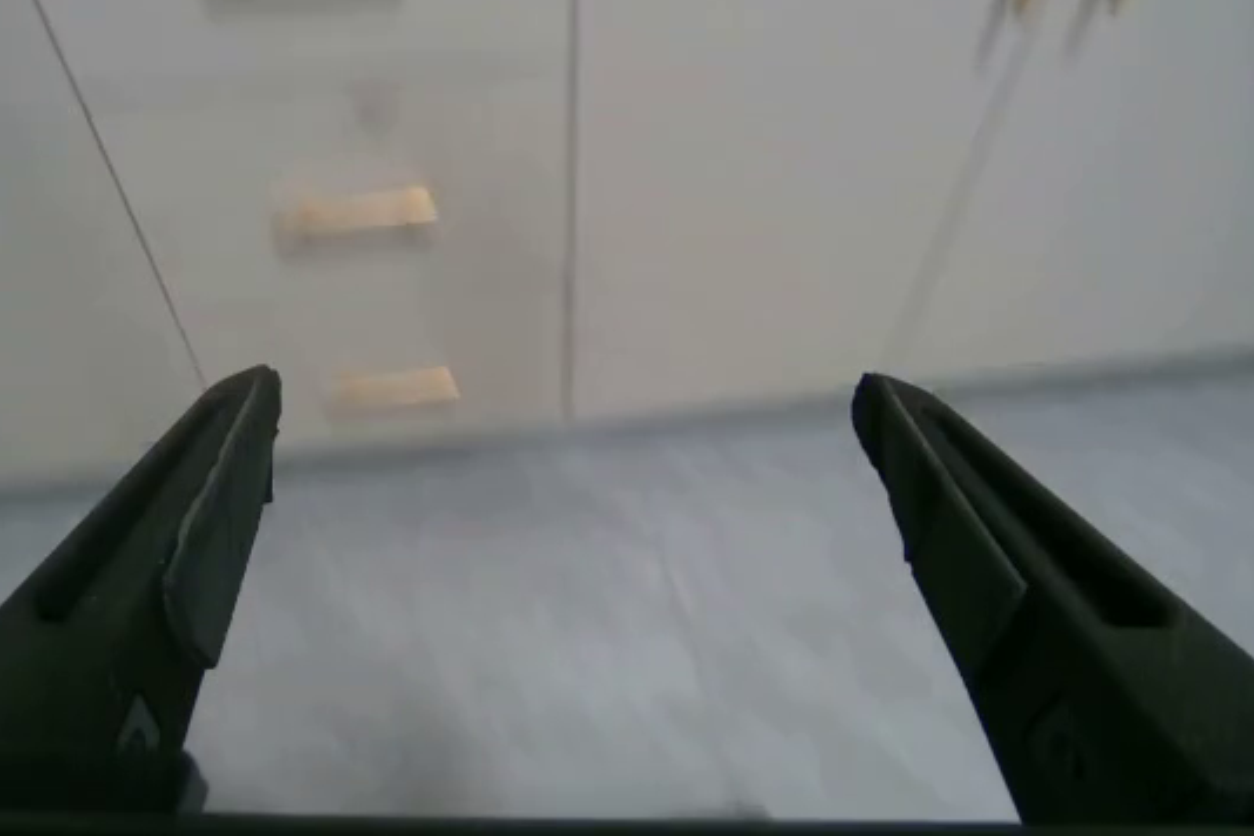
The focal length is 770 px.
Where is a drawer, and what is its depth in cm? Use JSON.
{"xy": [369, 304], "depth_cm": 80.2}
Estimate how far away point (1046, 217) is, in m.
0.85
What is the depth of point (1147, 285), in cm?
95.4
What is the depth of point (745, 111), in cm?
69.8
